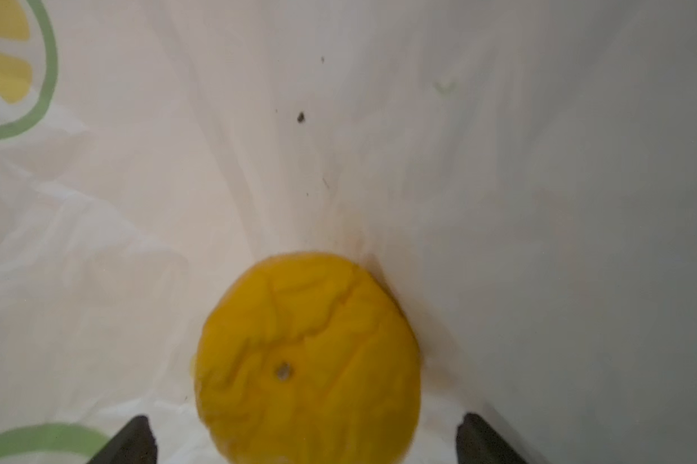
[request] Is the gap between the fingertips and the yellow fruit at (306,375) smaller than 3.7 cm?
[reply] Yep.
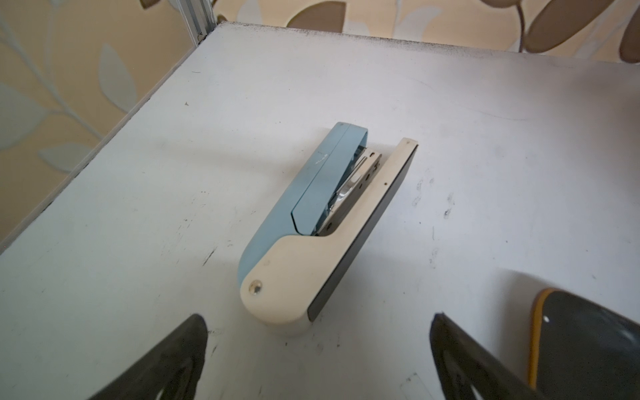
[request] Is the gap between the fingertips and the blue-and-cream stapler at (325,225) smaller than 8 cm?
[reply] Yep.
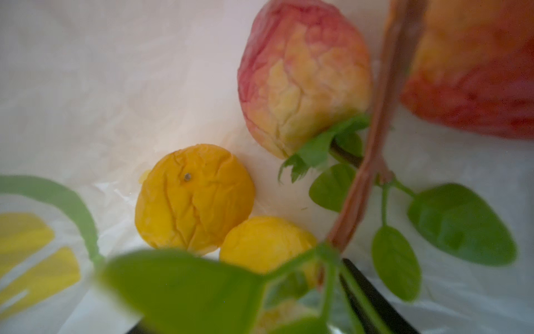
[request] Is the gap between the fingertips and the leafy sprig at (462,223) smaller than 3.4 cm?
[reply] Nope.
